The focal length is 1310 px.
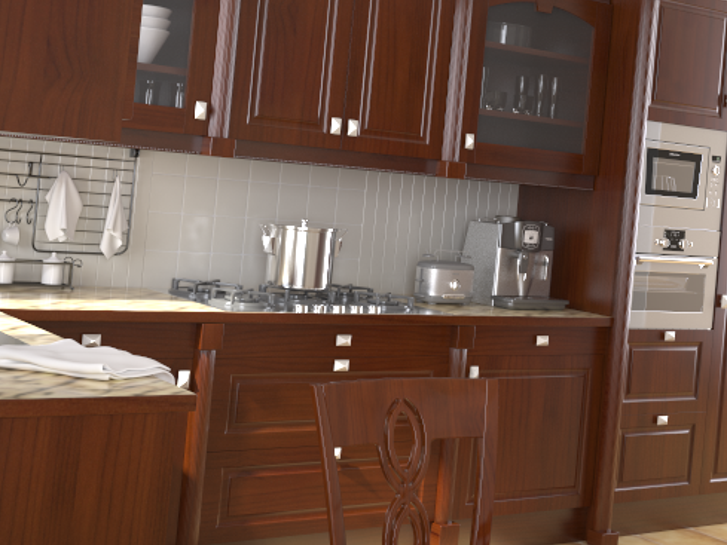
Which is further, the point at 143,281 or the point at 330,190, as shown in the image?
the point at 330,190

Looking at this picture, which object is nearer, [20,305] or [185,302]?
[20,305]

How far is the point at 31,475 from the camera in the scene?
2311 mm

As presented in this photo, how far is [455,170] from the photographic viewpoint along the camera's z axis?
433 centimetres

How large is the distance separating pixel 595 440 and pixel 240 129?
68.5 inches

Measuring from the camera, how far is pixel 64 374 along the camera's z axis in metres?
2.54

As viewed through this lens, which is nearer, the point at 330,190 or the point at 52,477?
the point at 52,477

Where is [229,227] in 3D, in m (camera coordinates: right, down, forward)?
(-0.45, -0.15, 4.49)

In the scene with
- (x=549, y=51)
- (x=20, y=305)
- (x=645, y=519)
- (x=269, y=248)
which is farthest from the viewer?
(x=645, y=519)

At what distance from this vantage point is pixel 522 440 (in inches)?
178

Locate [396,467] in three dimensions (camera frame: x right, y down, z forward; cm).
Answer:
(5, 28, 195)

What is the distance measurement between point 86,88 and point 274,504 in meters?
2.01

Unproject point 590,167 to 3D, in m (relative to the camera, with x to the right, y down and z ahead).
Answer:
(0.82, -0.38, 4.71)

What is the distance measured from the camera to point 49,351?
8.46 feet

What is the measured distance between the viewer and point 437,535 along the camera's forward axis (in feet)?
14.2

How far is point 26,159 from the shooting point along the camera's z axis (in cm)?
410

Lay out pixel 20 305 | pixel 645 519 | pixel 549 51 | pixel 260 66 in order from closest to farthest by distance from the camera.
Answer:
pixel 20 305
pixel 260 66
pixel 549 51
pixel 645 519

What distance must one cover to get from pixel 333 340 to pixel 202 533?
26.5 inches

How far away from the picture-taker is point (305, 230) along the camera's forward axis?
166 inches

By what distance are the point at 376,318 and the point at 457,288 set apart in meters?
0.57

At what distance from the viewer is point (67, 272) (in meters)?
4.21

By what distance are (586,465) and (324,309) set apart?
4.08 feet

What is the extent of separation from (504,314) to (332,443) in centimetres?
262
